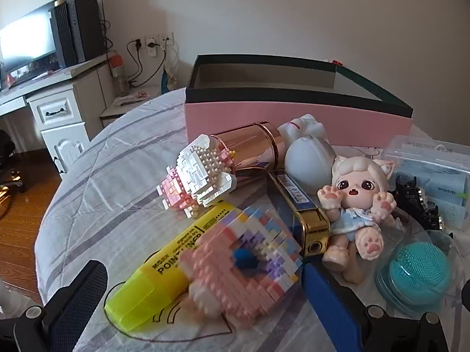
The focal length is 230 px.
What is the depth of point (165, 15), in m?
1.035
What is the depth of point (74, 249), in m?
0.141
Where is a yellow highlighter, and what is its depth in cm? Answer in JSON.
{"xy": [158, 281], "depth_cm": 11.1}
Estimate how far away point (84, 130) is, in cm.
97.1
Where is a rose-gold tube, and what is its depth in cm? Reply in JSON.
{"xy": [259, 147], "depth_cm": 16.5}
